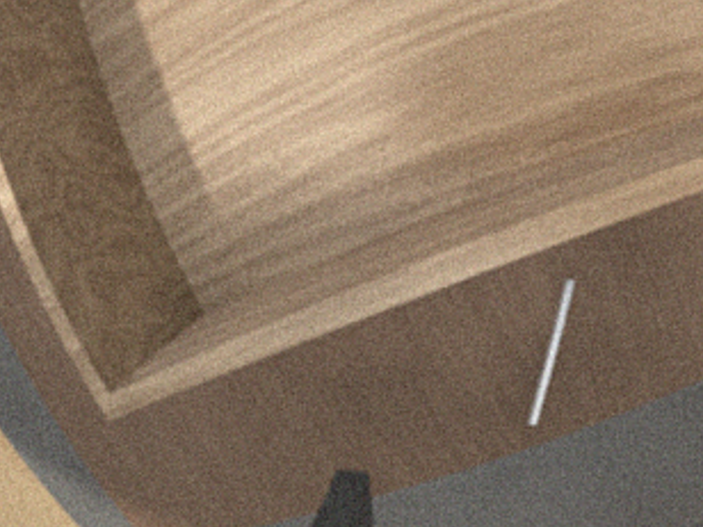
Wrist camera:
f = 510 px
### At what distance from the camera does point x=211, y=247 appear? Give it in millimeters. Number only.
191

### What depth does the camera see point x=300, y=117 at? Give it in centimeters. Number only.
17.1

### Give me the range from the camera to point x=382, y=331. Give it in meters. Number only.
0.188

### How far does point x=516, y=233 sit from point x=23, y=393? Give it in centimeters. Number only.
27.7

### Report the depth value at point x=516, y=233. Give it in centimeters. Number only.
10.1

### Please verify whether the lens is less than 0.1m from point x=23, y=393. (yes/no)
No

